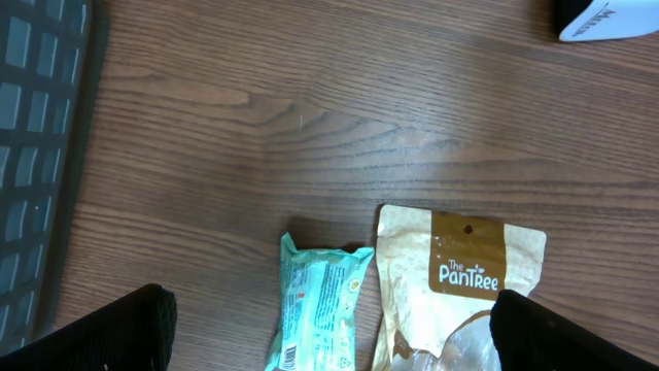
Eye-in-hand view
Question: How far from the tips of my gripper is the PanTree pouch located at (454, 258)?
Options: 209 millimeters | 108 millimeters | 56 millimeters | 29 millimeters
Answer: 209 millimeters

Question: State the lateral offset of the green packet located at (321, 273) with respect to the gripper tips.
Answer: 7 millimeters to the left

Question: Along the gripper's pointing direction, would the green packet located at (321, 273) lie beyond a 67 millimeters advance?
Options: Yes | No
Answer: Yes

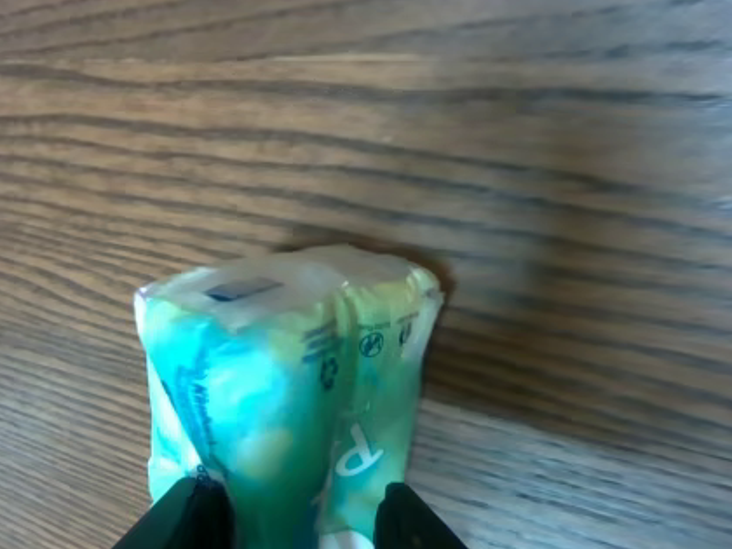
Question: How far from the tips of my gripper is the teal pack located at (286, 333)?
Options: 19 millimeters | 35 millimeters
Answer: 35 millimeters

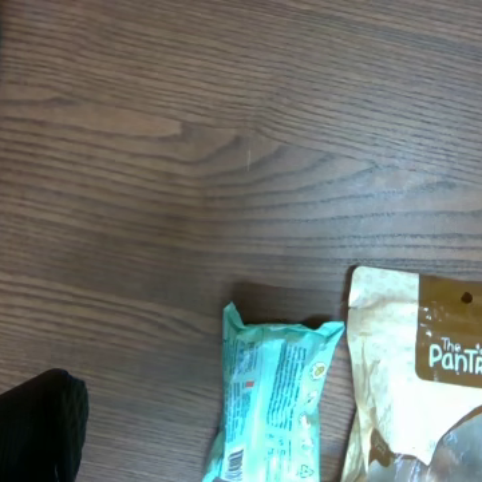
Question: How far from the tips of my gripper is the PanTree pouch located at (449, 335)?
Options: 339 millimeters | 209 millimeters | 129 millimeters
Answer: 209 millimeters

